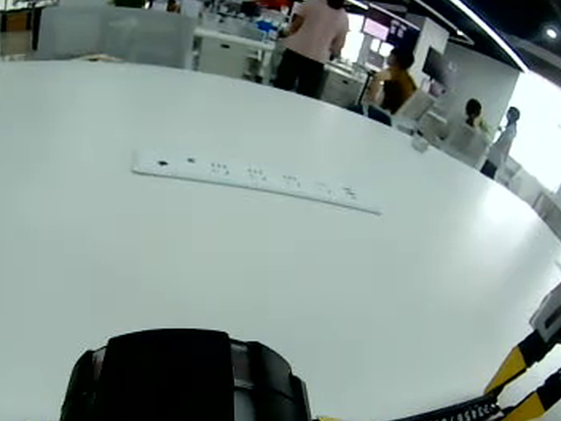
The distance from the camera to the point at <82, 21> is 740 mm.
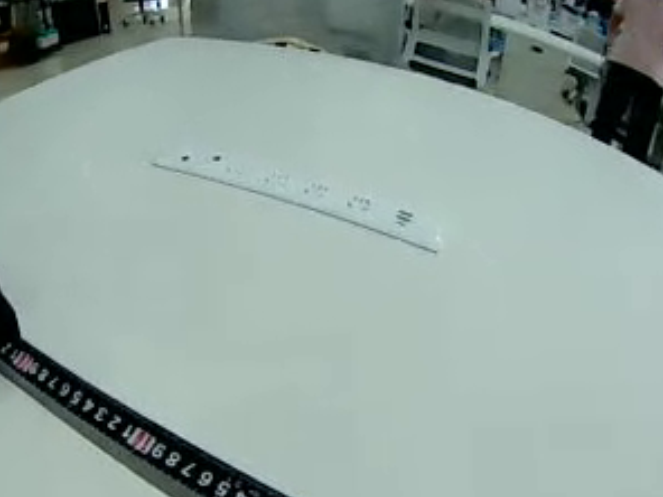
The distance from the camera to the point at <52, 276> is 308 mm.
